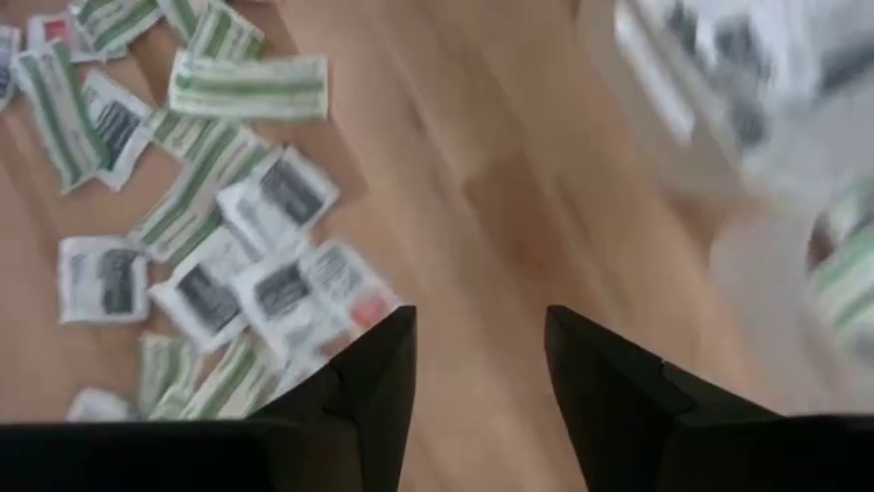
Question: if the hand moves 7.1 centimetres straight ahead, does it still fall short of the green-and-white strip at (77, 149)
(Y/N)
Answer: Y

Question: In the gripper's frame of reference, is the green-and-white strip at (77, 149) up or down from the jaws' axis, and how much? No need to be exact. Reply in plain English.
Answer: Roughly 2 centimetres up.

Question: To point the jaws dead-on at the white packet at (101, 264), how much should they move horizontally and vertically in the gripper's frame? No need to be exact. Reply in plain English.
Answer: Go 21 centimetres left and 4 centimetres down.

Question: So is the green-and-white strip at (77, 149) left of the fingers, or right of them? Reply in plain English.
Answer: Left for the green-and-white strip at (77, 149).

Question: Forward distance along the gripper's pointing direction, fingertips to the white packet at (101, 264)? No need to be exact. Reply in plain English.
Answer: 13 centimetres ahead.

